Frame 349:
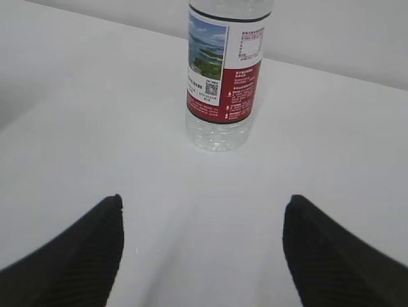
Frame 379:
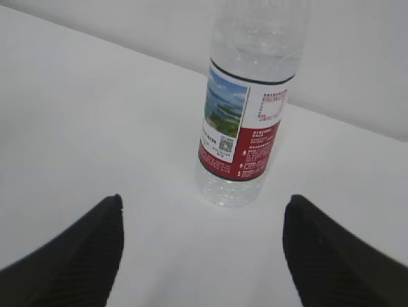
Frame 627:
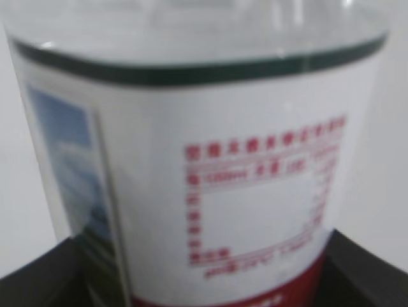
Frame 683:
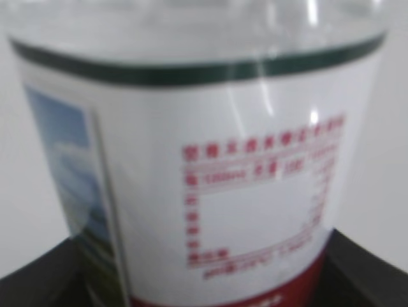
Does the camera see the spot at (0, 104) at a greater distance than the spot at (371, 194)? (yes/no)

yes

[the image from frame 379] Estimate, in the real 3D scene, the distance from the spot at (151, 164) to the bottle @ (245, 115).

12.9 cm

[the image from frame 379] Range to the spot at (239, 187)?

26.6 cm

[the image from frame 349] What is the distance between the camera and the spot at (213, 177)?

27.1 cm

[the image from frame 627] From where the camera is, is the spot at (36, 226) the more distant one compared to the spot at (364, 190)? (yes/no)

yes

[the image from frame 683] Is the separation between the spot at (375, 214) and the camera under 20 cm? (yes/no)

no

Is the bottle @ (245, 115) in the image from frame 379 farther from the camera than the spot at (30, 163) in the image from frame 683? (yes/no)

no

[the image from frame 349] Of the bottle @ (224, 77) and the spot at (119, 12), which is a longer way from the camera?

the spot at (119, 12)

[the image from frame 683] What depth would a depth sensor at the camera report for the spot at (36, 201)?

36.4 cm

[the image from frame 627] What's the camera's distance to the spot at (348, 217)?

32.1 cm

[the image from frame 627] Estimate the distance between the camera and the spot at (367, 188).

32.0 cm

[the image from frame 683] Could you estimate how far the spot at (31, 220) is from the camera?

36.2 cm

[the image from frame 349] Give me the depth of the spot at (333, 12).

39.5 cm

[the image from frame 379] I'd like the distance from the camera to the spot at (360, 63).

38.2 cm

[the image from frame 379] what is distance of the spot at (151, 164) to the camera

31.3 cm

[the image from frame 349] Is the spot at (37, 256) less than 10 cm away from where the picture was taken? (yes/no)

yes

